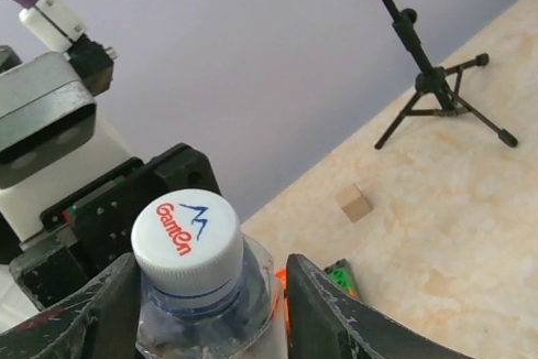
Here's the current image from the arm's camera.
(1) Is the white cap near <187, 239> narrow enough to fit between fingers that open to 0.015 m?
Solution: No
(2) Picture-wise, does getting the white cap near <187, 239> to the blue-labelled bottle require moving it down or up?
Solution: Down
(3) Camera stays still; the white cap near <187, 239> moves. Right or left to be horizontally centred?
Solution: Right
